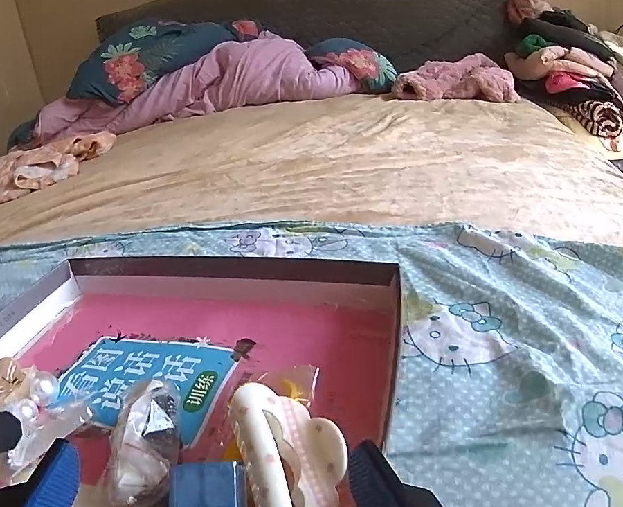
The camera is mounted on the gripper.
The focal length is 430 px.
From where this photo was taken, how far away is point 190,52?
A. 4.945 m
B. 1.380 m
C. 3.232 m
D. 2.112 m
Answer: B
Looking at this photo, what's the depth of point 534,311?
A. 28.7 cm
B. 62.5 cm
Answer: A
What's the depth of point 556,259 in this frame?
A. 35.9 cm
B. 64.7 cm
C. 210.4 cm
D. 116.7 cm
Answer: A
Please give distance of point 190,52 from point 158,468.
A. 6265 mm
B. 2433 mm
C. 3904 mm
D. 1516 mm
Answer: D
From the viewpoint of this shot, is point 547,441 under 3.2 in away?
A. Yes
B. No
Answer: B
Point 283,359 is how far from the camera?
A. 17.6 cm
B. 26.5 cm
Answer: B
